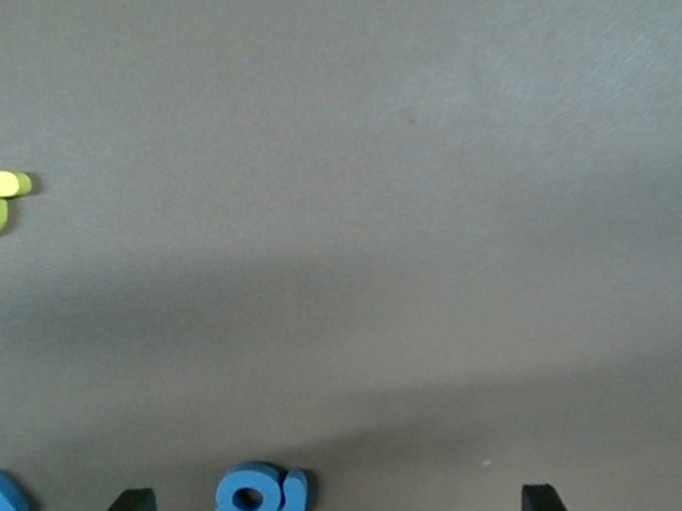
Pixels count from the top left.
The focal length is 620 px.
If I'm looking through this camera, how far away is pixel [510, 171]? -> 22cm
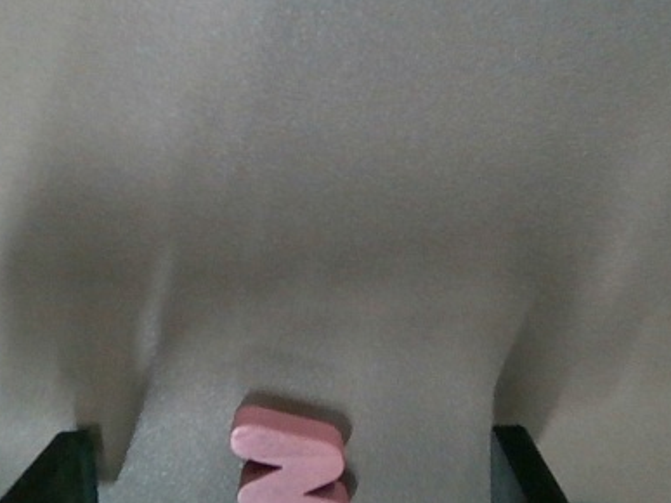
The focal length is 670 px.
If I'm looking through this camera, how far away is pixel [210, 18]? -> 13cm
